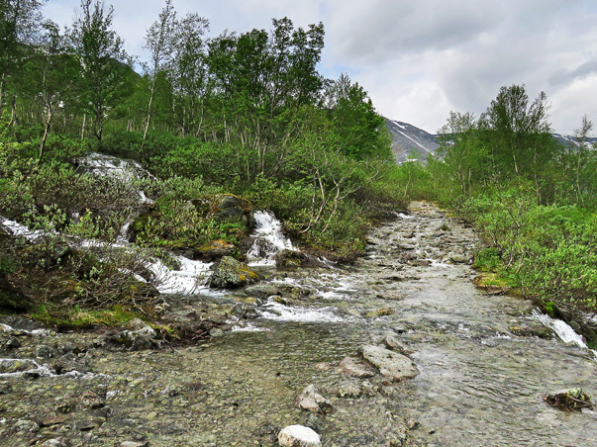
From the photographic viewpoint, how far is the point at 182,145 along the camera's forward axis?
3022cm

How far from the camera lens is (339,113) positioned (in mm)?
39330

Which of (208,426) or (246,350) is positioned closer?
(208,426)

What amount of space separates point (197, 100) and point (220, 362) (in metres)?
41.6

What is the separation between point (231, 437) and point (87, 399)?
217 cm

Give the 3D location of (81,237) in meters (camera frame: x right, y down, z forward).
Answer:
(-6.11, 0.37, 9.75)

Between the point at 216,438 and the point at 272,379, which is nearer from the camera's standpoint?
the point at 216,438

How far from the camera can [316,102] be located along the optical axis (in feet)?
103

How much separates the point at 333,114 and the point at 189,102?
62.8 ft

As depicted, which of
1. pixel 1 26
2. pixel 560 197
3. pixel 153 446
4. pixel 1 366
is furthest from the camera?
pixel 560 197

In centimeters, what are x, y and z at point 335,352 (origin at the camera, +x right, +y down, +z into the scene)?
(88, 303, 805)

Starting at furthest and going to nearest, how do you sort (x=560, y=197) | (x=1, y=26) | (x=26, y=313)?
(x=560, y=197)
(x=1, y=26)
(x=26, y=313)

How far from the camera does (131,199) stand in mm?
17587

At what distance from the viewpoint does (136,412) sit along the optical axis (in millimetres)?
4861

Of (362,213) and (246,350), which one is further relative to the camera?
(362,213)

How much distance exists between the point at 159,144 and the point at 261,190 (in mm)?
13052

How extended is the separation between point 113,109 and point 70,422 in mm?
42284

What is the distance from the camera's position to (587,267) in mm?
11044

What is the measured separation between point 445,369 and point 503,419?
1.93m

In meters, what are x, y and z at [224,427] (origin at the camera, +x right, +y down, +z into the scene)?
(-1.01, 2.78, 4.75)

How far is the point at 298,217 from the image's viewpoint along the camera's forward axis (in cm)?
2223

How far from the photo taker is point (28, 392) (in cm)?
491

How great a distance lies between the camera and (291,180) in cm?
3062
